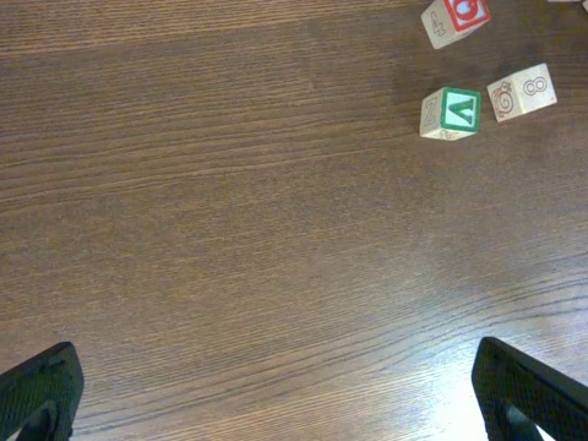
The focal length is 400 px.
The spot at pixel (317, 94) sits 12 inches from the camera.
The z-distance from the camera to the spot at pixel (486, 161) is 13 inches.
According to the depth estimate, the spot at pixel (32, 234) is 11 inches from the camera.
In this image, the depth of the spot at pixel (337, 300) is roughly 12 inches.
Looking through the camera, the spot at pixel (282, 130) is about 12 inches away.
